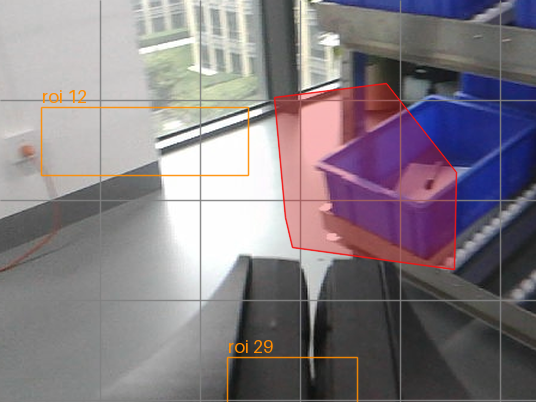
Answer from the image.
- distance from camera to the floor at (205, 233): 6.4 ft
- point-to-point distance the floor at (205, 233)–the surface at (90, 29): 2.4 ft
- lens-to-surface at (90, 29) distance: 5.9 ft
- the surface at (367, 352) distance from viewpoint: 0.3 ft
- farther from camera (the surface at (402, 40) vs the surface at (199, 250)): The surface at (199, 250)
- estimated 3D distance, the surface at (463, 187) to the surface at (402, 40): 1.2 ft
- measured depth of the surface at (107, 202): 6.6 ft
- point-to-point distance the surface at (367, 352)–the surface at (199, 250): 6.0 ft
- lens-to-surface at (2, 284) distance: 5.9 ft
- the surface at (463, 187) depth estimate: 4.1 ft
